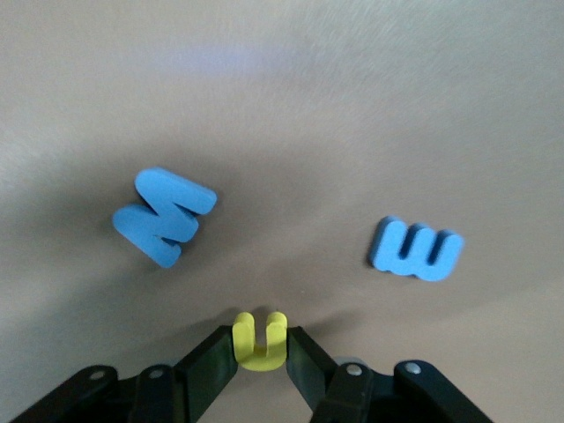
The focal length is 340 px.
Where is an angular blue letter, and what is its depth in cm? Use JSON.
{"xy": [165, 216], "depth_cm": 14.1}
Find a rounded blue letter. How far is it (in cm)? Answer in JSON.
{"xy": [416, 250], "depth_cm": 15.1}
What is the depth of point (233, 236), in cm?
15.2
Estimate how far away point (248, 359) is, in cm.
15.0
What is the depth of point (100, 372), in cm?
10.5
